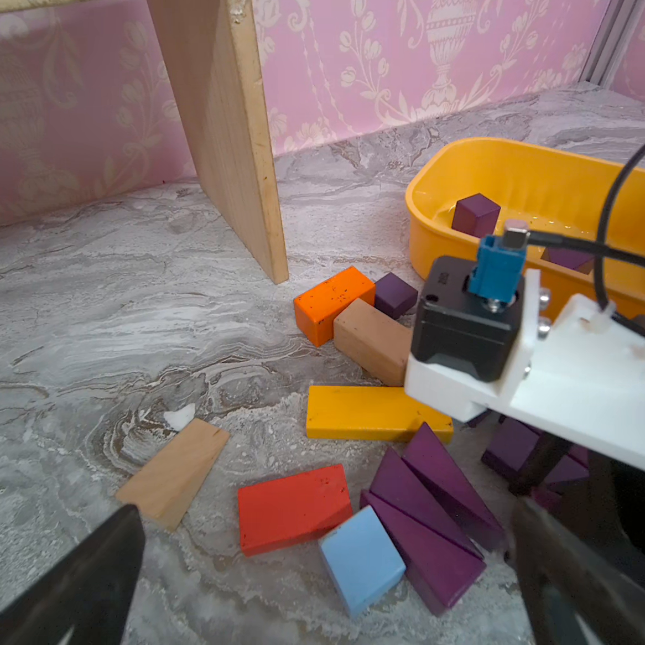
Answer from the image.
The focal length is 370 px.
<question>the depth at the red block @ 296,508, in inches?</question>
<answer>7.9 inches.</answer>
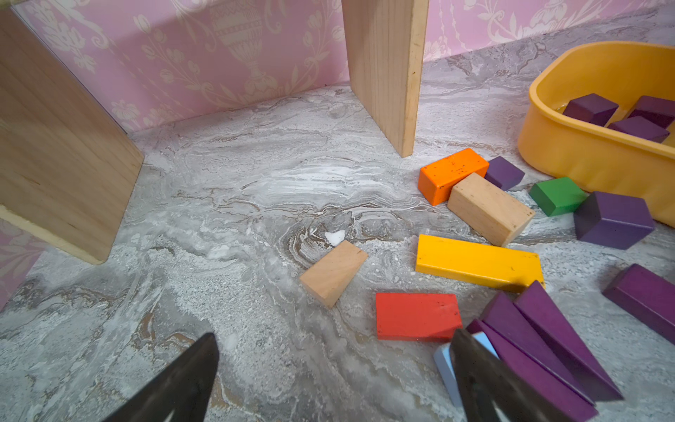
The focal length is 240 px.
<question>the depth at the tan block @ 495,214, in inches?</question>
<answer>7.8 inches.</answer>
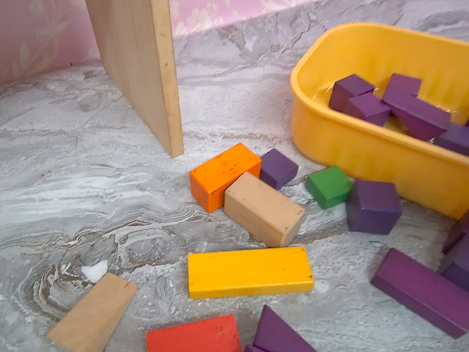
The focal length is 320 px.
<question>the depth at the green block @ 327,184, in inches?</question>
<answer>11.2 inches.</answer>
